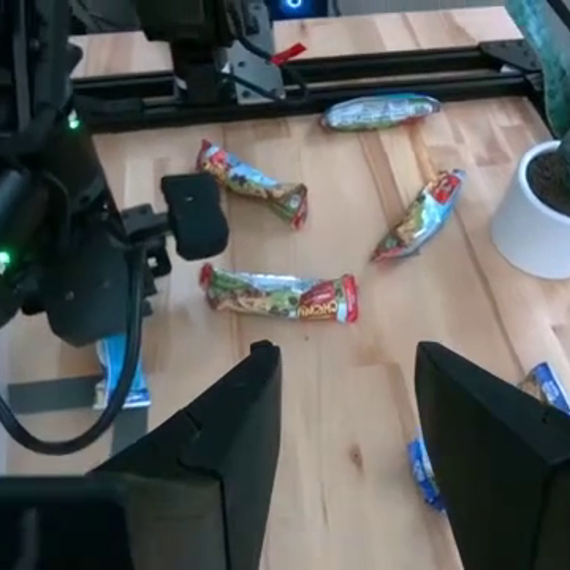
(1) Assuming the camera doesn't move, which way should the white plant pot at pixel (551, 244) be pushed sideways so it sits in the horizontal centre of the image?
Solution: left
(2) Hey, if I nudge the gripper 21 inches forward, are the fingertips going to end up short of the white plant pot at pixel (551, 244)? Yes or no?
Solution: no
